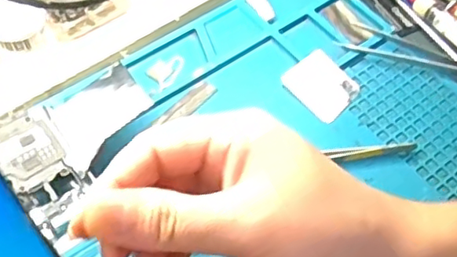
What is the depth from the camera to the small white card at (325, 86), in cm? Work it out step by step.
Edge pixels: (295, 64), (344, 110)
Actual span parallel to the image plane: about 4.2 cm
Span in the image = sqrt((344 - 295)^2 + (110 - 64)^2) = 67 px
Focal length: about 600 px
Distance = focal length * actual span / span in the image = 600 * 4.2 / 67 = 37.6 cm
